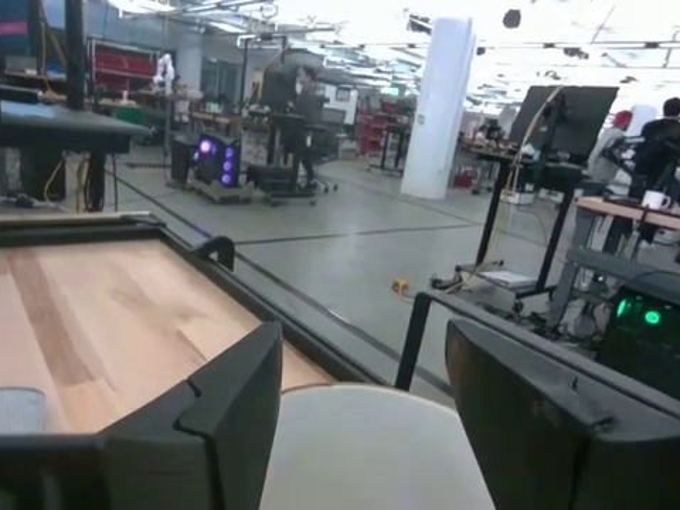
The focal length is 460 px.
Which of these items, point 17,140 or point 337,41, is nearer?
point 17,140

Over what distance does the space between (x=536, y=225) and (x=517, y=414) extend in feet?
17.771

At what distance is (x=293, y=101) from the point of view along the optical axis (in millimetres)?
4961

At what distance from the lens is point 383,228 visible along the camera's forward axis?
4.787 metres

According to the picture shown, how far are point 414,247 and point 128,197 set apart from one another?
275.8 centimetres

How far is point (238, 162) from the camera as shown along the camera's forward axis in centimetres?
478.6

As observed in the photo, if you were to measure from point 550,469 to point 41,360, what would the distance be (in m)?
0.451

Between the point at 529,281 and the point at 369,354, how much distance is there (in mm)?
1639

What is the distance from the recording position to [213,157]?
4814 millimetres

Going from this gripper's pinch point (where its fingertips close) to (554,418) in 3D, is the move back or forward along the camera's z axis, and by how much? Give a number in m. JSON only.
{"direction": "back", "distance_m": 0.044}

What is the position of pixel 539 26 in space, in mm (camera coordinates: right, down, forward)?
(2136, -2461, 5031)

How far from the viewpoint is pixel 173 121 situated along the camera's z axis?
205.25 inches

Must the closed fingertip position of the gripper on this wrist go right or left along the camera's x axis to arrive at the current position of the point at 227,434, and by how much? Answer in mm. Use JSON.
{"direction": "left", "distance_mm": 22}

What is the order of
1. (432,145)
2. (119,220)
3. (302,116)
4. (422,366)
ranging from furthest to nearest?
(432,145) → (302,116) → (422,366) → (119,220)

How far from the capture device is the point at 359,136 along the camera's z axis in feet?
19.344

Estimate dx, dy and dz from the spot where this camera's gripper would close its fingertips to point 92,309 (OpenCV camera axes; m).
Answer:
(-0.284, 0.042, 0.396)

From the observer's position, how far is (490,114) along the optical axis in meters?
5.564

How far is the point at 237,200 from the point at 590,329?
3.507 m

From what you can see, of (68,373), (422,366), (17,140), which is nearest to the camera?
(68,373)

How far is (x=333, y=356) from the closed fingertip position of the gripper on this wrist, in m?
0.369

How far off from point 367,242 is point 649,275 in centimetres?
225.2

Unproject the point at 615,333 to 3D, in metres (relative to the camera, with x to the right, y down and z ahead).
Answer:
(1.448, 0.414, 2.471)

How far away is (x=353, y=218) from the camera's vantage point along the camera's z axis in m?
4.990

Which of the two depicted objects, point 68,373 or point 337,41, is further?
point 337,41

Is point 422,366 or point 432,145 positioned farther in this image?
point 432,145

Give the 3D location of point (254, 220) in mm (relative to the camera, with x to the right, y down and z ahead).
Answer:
(-817, -329, 4355)

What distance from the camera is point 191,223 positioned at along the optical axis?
397.7 cm
